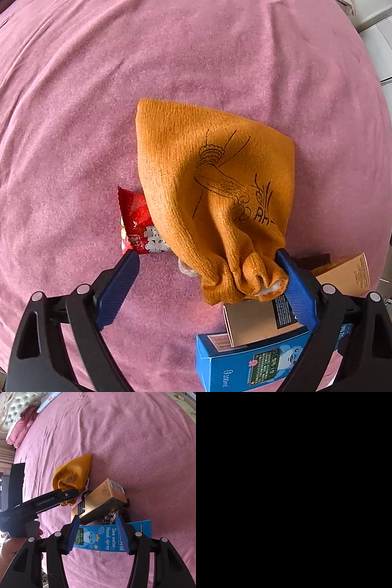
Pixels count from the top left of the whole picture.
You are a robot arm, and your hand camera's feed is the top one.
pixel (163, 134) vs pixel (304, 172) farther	pixel (304, 172)
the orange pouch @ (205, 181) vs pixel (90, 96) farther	pixel (90, 96)
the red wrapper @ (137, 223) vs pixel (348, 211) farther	pixel (348, 211)
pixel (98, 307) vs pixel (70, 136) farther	pixel (70, 136)
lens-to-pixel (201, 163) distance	94 mm
